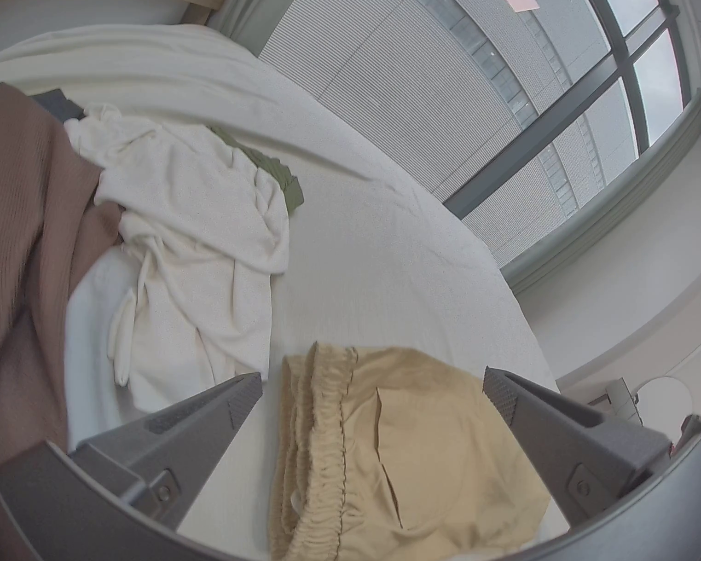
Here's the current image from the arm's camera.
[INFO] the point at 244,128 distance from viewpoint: 33.0 centimeters
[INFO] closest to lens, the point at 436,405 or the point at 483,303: The point at 436,405
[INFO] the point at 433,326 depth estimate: 38.2 centimeters
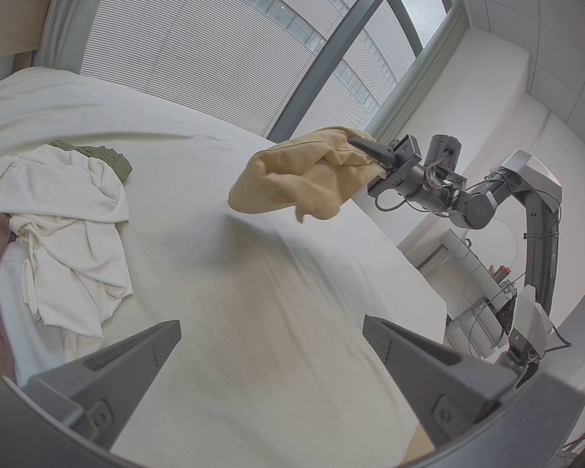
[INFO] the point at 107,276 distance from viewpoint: 14.3 centimeters
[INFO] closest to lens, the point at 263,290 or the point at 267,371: The point at 267,371
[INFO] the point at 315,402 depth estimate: 20.6 centimeters
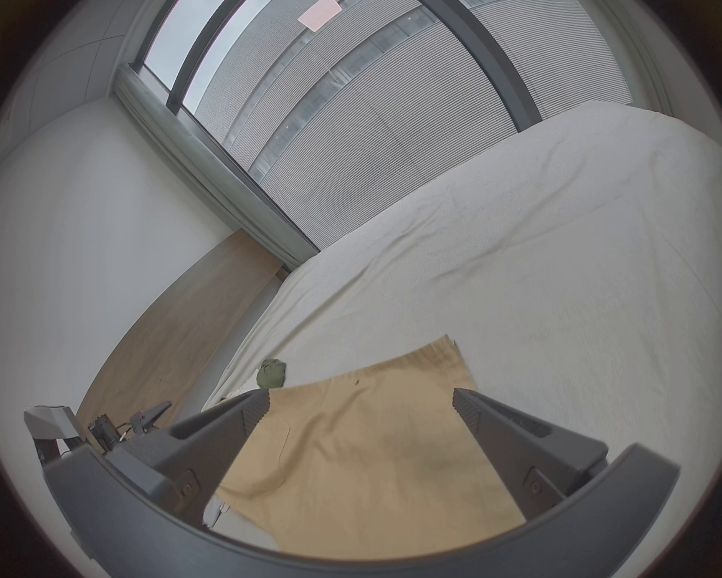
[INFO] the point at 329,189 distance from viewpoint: 104.1 centimeters
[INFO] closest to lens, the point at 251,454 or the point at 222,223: The point at 251,454
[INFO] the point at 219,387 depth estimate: 67.9 centimeters
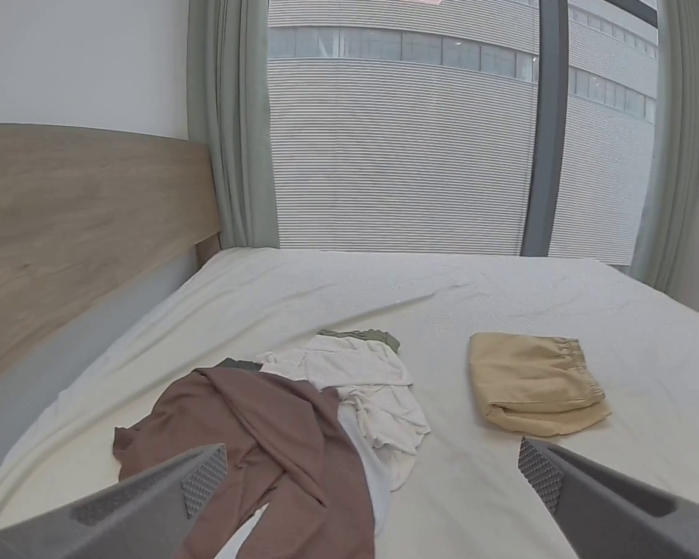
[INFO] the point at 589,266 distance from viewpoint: 132.9 centimeters
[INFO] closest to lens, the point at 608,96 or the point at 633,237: The point at 608,96
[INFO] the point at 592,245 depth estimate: 148.1 centimeters
